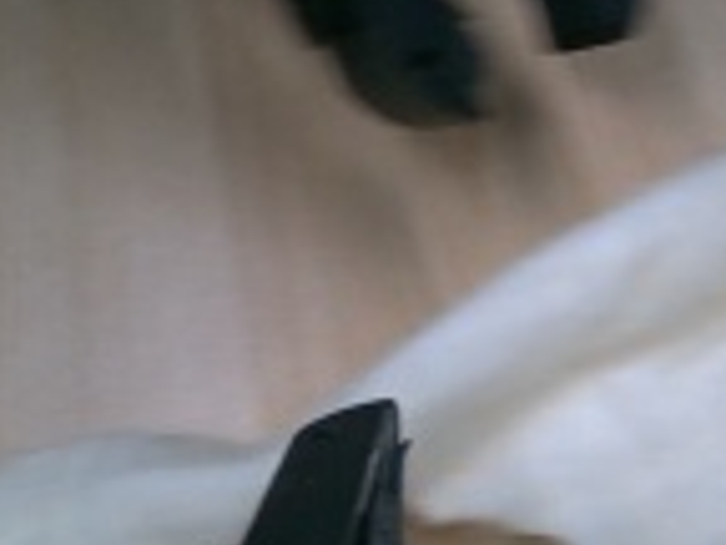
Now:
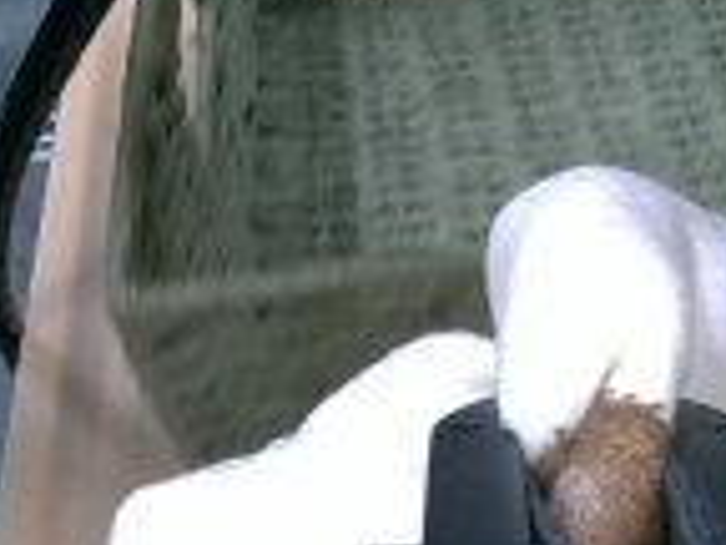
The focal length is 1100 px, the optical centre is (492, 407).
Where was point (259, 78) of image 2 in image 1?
out of view
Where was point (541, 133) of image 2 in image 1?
out of view
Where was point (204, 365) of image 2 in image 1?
out of view
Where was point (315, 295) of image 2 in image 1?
out of view
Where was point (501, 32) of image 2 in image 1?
out of view
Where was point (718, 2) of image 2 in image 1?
out of view
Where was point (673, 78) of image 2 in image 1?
out of view
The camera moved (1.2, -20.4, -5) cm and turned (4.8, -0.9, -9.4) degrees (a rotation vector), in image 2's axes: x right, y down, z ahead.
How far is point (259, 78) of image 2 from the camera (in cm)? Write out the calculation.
Match in image 1: out of view, so can't triangulate
Depth by eye ~ 42.3 cm
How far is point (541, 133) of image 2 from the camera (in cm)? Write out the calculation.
Match in image 1: out of view, so can't triangulate
Depth by eye ~ 40.2 cm
